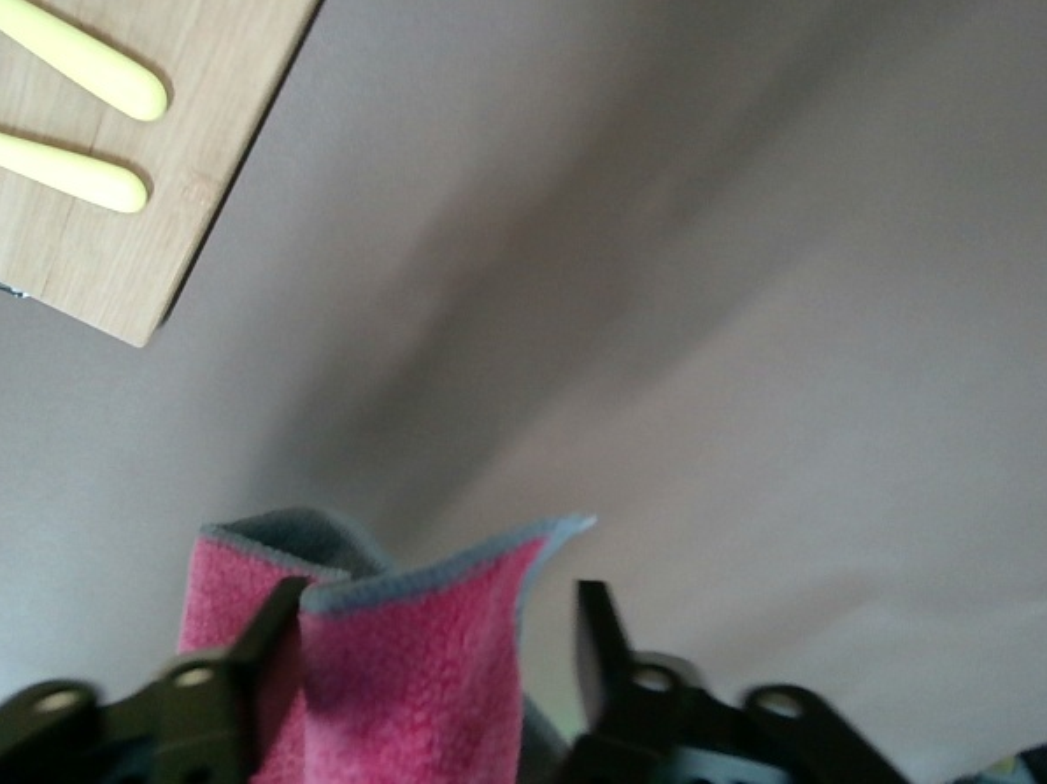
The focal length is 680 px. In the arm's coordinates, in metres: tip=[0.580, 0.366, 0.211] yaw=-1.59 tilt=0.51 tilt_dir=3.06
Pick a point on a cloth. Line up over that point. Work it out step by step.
Cloth: at (400, 681)
Spot straight below the gripper: (447, 612)
Gap right in the picture ≈ -0.007 m
Gap up in the picture ≈ 0.009 m, ignoring height (the point only appears below the landing spot because of the viewpoint)
Picture right, in the arm's axes = (cos(yaw), sin(yaw)) = (cos(-1.59), sin(-1.59)) = (-0.019, -1.000)
Picture up, in the arm's axes = (-sin(yaw), cos(yaw)) = (1.000, -0.019)
Move = gap right × picture right + gap up × picture up = -0.007 × (-0.019, -1.000) + 0.009 × (1.000, -0.019) = (0.009, 0.007) m
Target = tip + move = (0.580, 0.366) + (0.009, 0.007) = (0.589, 0.373) m
Length of the move = √(0.009² + 0.007²) = 0.011 m
Lined up before the move (within 0.02 m)? 0.011 < 0.02, so yes
